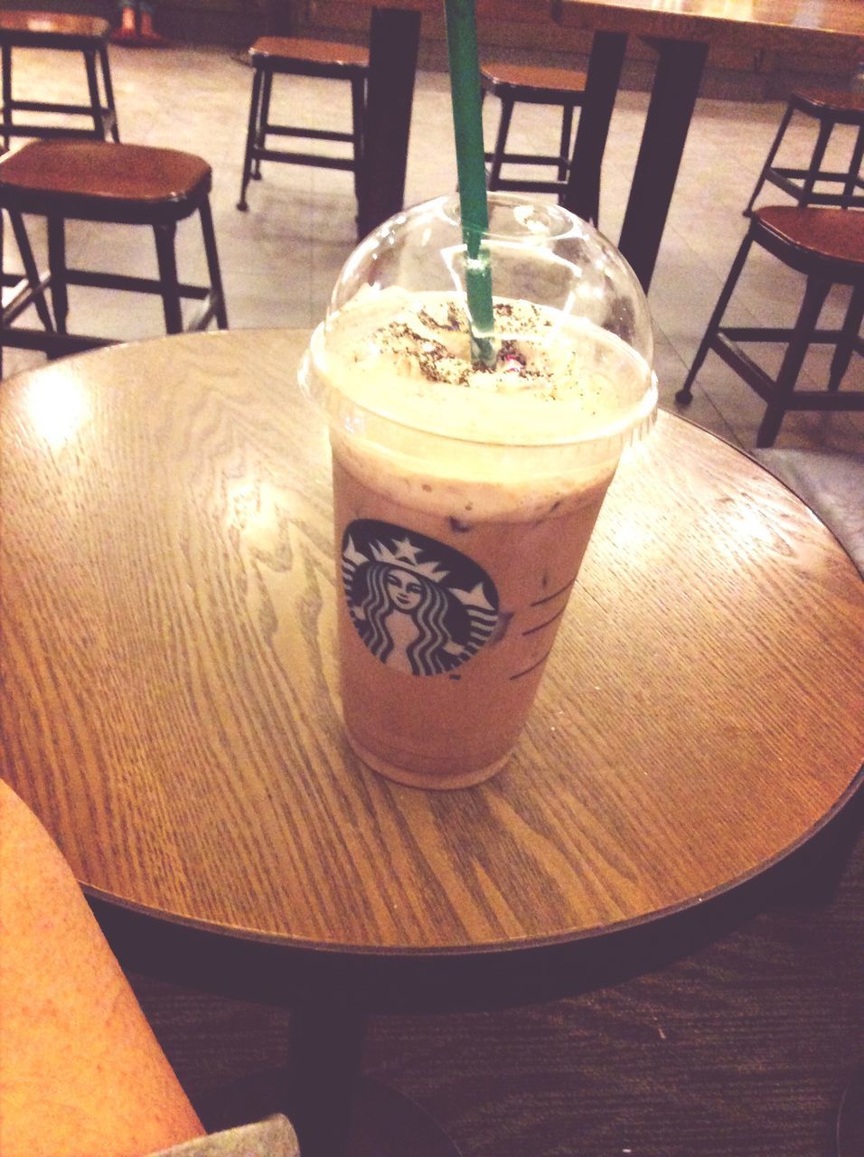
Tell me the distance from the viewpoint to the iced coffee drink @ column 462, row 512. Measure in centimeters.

35.5 cm

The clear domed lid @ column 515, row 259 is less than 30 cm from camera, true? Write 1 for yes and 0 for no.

0

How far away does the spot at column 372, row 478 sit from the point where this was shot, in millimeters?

359 mm

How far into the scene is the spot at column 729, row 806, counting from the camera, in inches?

15.5 in

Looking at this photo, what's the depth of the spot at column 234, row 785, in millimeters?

389 mm

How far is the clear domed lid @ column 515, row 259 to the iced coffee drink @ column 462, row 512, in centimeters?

9.5 cm

